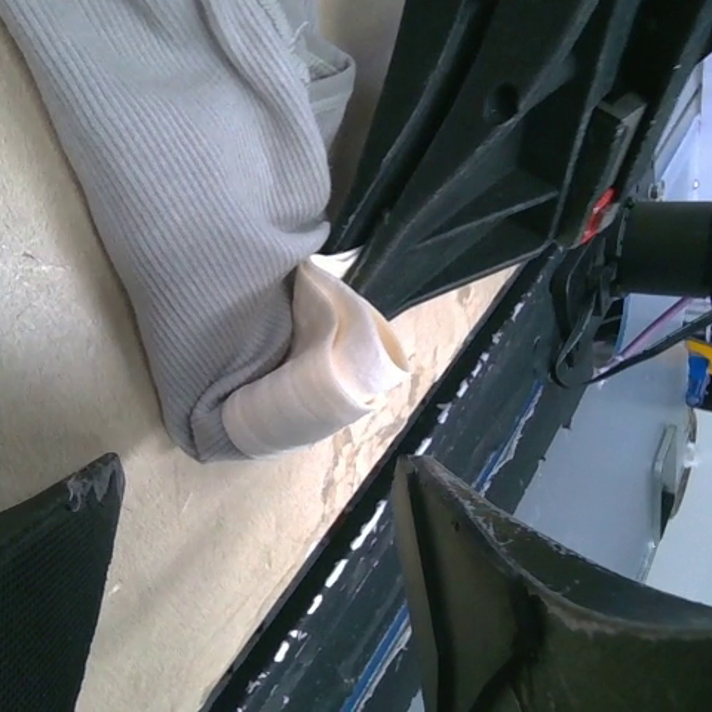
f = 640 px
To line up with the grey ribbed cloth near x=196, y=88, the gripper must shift left.
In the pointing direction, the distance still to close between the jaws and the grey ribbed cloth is 62 mm.
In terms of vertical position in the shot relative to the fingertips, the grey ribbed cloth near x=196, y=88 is further up.
